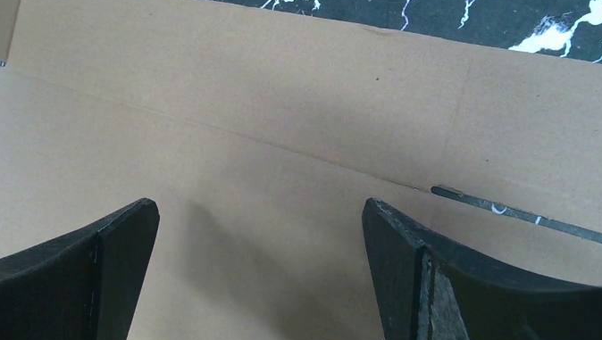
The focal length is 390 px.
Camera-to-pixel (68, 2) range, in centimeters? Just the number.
21.5
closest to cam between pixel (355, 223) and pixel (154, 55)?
pixel (355, 223)
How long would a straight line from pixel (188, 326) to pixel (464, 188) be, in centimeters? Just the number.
13.2
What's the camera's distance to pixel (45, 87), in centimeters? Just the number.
21.4
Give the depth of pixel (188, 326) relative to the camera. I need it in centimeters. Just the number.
17.4
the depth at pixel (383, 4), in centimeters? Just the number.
16.3
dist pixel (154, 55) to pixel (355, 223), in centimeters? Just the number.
13.1
